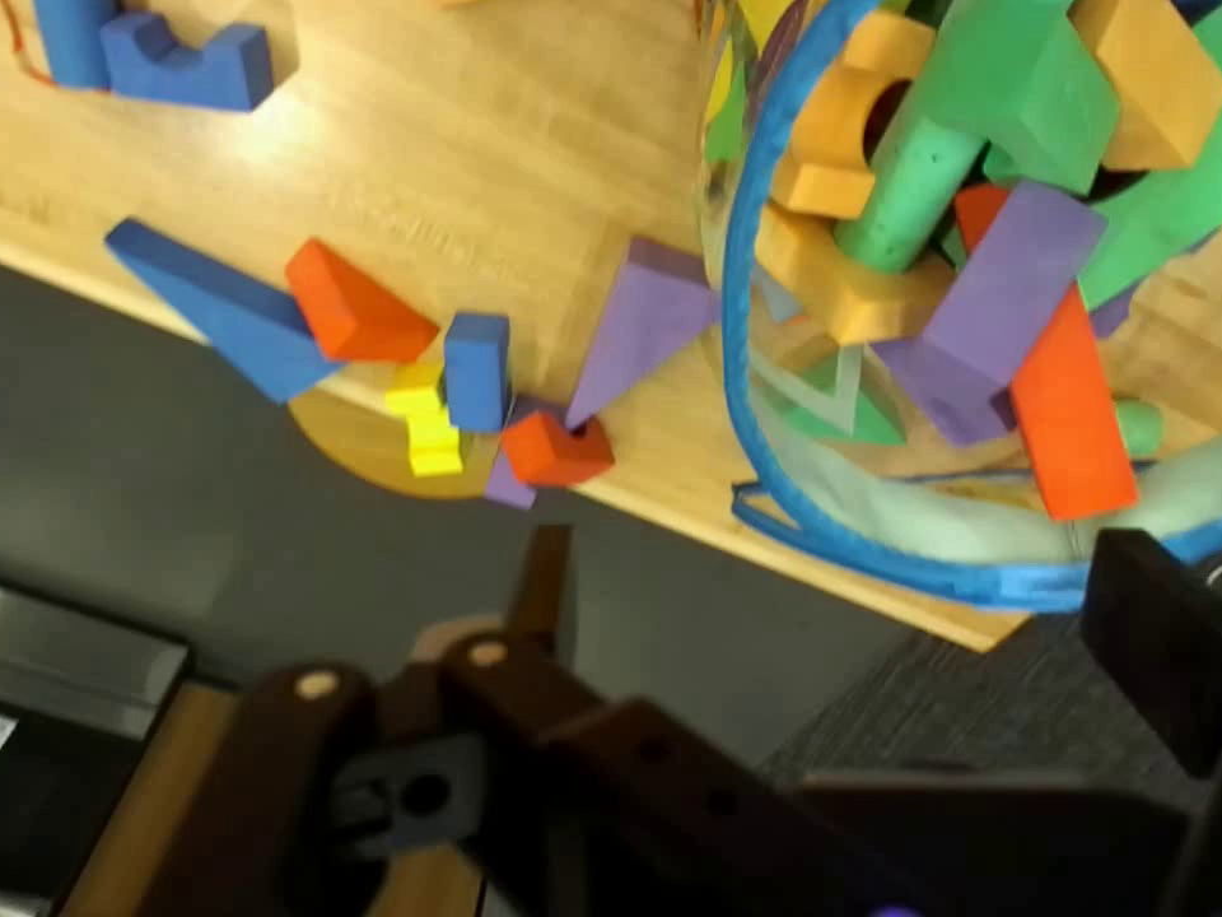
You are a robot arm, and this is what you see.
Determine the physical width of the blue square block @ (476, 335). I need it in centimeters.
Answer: 4.1 cm.
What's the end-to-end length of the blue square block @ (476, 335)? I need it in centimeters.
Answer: 7.8 cm.
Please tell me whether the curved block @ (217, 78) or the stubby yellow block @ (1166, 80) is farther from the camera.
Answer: The curved block.
